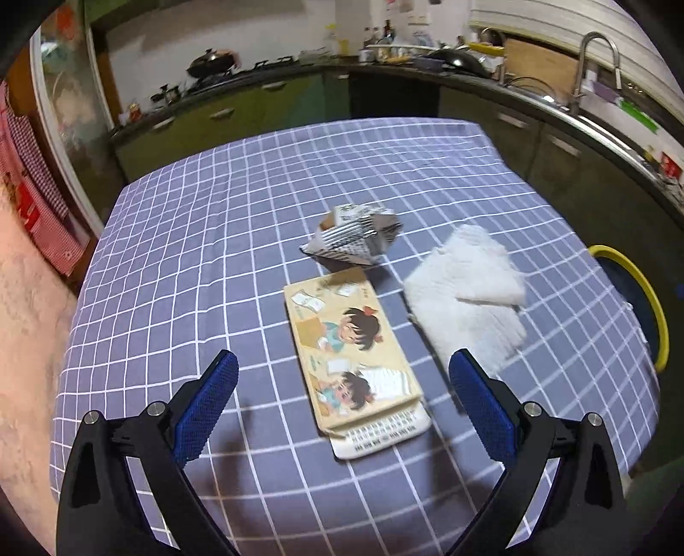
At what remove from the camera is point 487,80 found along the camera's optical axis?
72.8 centimetres

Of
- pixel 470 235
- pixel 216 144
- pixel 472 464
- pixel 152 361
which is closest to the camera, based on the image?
pixel 472 464

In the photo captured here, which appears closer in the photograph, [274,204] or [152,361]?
[152,361]

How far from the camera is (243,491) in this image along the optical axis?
10.1 cm

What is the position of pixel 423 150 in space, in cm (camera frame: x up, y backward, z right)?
(19.1, -33.9, 12.2)

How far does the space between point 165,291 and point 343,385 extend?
17.6cm

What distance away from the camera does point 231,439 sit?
12.1 cm

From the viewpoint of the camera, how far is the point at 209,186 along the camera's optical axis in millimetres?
311

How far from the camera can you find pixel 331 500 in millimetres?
99

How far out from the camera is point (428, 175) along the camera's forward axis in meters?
0.287

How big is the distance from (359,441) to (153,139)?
5.066ft

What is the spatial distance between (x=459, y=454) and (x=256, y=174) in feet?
1.177

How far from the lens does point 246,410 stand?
133 millimetres

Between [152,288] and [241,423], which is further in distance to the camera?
[152,288]

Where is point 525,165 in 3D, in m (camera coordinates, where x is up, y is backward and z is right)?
(0.348, -0.590, 0.560)

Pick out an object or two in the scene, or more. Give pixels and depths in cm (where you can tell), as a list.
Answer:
- bin (641, 291)
- flattened cartoon carton (355, 359): 13.4 cm
- crumpled newspaper wad (355, 238): 15.5 cm
- white tissue (468, 291): 16.1 cm
- checked tablecloth (193, 257): 22.0 cm

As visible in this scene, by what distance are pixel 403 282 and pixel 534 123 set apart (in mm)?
733

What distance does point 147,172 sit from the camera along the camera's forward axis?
1.065 meters
